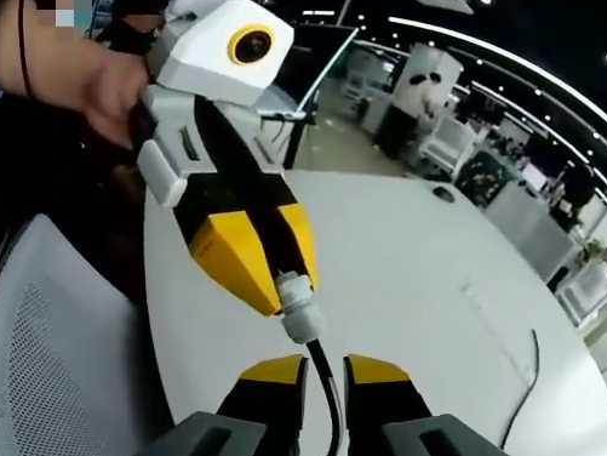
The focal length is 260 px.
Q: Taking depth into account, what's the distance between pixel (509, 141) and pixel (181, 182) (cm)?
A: The distance is about 417.5 centimeters.
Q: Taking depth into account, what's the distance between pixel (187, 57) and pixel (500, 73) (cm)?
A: The distance is about 546.8 centimeters.
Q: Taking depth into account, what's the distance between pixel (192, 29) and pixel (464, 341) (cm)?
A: The distance is about 54.6 centimeters.
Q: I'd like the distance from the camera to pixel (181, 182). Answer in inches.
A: Looks like 4.0 inches.
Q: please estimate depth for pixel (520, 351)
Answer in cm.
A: Somewhere near 37.7 centimeters.
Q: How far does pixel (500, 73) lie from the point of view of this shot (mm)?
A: I'd say 3023 millimeters.
